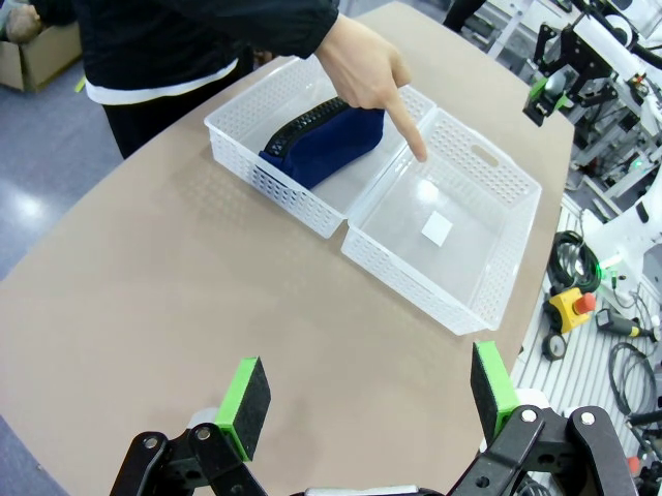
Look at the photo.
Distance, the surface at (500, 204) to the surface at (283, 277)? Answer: Approx. 39.2 centimeters.
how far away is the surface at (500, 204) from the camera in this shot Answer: Approx. 59.3 centimeters.
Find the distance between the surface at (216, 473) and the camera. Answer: Approx. 7.6 centimeters.
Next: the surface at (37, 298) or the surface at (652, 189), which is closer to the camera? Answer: The surface at (37, 298).
